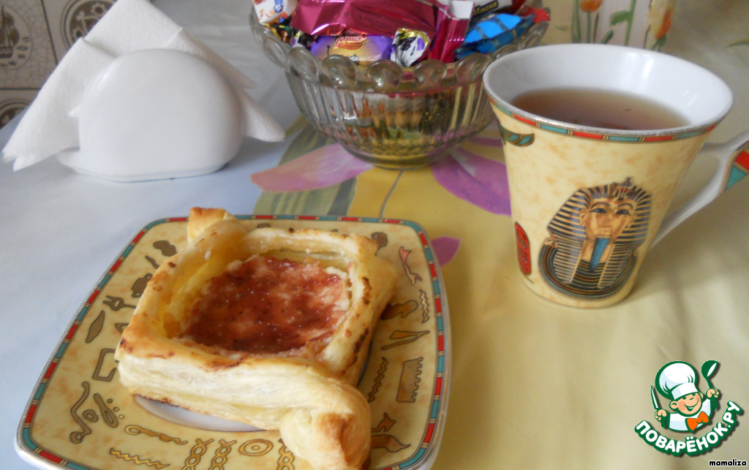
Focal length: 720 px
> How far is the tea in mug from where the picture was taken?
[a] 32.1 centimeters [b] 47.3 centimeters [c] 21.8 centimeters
a
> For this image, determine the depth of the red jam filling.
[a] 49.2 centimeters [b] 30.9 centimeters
b
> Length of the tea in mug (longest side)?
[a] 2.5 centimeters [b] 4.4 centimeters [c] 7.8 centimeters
c
